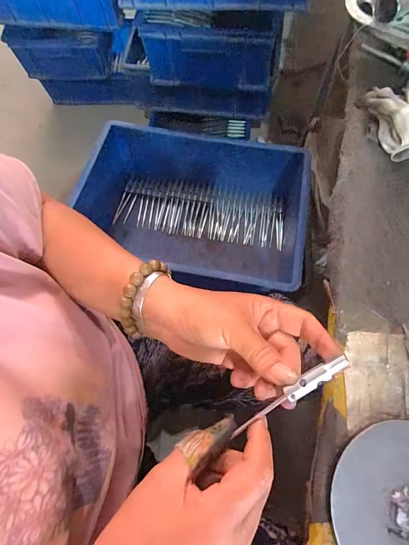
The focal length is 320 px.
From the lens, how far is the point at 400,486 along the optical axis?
0.829 feet

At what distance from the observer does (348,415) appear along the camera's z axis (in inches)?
10.92

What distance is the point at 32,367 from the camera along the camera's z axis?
264mm

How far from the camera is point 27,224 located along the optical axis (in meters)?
0.313

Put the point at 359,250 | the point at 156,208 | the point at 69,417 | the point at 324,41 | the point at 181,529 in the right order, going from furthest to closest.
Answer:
1. the point at 324,41
2. the point at 156,208
3. the point at 359,250
4. the point at 69,417
5. the point at 181,529

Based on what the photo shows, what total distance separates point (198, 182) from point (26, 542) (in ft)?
1.992

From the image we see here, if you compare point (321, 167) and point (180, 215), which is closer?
point (180, 215)

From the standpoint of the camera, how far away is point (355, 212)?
0.338 meters

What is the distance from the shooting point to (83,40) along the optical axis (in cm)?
87.8

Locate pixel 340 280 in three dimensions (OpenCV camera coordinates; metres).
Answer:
(0.139, 0.007, 0.316)

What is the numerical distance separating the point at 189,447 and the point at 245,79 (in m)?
0.771

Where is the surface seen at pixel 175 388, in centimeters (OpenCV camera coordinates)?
(-3.8, 15.7, 44.4)

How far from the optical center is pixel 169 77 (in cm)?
73.9

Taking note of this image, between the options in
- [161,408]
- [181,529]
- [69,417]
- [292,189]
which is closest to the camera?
[181,529]

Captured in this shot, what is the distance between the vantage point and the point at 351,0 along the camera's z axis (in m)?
0.356

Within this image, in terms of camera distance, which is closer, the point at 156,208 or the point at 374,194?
the point at 374,194

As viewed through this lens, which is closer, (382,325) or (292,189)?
(382,325)

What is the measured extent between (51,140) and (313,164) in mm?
1088

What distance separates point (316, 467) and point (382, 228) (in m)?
0.243

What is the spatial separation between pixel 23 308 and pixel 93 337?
4.06 inches

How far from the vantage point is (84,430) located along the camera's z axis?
30.6cm

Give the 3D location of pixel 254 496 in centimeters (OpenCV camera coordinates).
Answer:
(3.2, 13.9, 20.1)

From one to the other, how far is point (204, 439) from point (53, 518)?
0.423 ft
